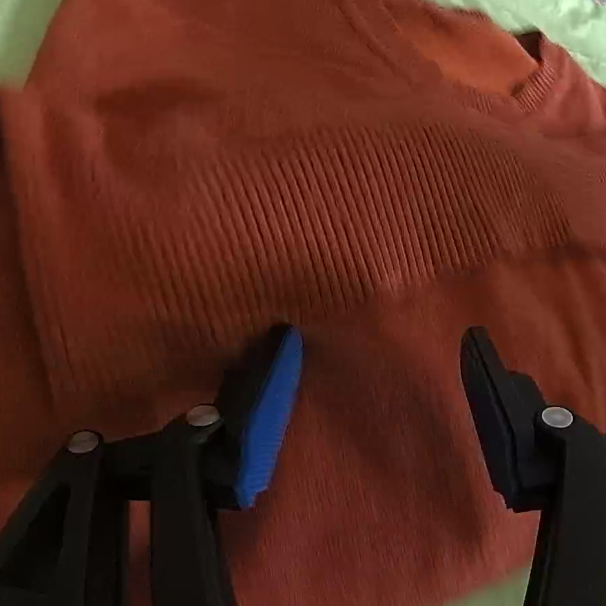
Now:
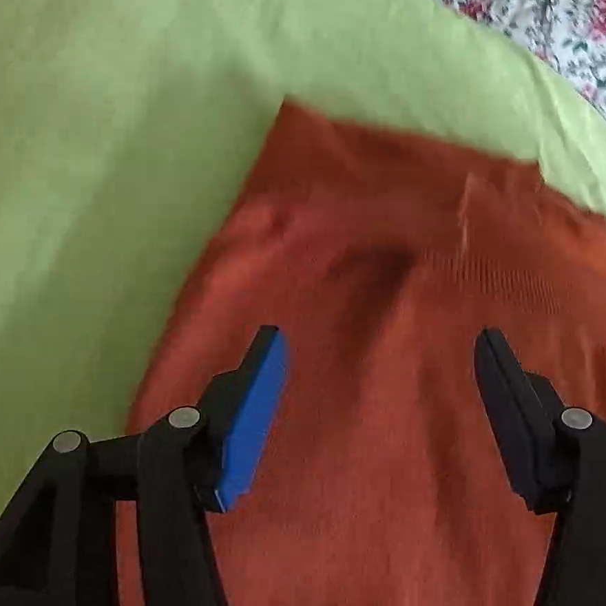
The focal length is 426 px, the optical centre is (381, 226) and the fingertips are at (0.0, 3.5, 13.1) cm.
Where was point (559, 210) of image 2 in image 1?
[418, 10]
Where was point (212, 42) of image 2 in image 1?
out of view
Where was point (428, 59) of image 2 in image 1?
out of view
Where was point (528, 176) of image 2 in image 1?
out of view
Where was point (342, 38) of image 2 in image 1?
out of view
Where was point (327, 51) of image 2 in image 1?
out of view
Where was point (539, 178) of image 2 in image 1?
out of view
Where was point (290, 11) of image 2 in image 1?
out of view
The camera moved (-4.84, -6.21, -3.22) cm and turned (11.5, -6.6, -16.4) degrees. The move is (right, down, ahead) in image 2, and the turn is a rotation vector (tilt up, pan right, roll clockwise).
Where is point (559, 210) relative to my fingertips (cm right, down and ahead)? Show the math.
Same point in image 1: (418, 10)
Lens distortion: too large to triangulate
Estimated depth ~ 29.5 cm
Right of the camera ~ 13.2 cm
Down from the camera ~ -1.2 cm
Offset = (right, down, depth) - fingertips = (13.2, -1.2, 29.5) - (0.0, 3.5, 13.1) = (13.2, -4.7, 16.4) cm
Between the fingers? no
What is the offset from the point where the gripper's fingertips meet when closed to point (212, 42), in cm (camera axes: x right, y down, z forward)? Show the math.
Same point in image 1: out of view, so can't triangulate
Estimated depth ~ 24.1 cm
Right of the camera ~ -10.9 cm
Down from the camera ~ -11.9 cm
Offset = (right, down, depth) - fingertips = (-10.9, -11.9, 24.1) - (0.0, 3.5, 13.1) = (-10.9, -15.4, 11.0) cm
Between the fingers? no
